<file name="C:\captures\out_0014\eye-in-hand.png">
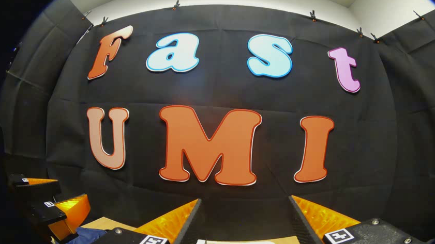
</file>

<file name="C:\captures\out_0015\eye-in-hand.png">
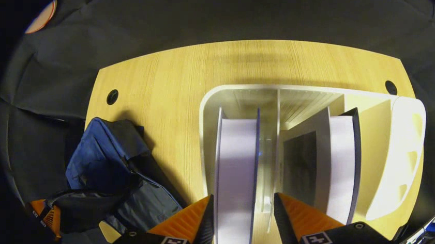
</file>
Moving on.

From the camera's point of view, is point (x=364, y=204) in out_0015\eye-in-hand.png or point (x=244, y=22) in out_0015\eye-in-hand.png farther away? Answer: Point (x=244, y=22) in out_0015\eye-in-hand.png is further away.
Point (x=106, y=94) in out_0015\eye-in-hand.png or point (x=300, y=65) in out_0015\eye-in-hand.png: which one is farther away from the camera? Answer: Point (x=106, y=94) in out_0015\eye-in-hand.png sits farther back.
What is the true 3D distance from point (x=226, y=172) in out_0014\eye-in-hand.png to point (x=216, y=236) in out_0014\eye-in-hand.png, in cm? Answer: Roughly 33.7 cm.
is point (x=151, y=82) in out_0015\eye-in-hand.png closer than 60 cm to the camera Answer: yep
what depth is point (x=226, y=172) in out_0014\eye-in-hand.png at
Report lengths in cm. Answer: Roughly 53.3 cm from the viewpoint.
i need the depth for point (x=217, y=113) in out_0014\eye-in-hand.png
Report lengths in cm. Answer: That's 55.0 cm.
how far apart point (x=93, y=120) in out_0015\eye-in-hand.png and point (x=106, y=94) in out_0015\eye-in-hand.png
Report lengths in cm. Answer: I'd say 21.6 cm.
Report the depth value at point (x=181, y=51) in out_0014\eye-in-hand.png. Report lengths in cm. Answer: It's about 60.6 cm away.
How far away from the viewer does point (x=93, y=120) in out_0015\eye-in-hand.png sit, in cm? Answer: Approximately 28.8 cm.
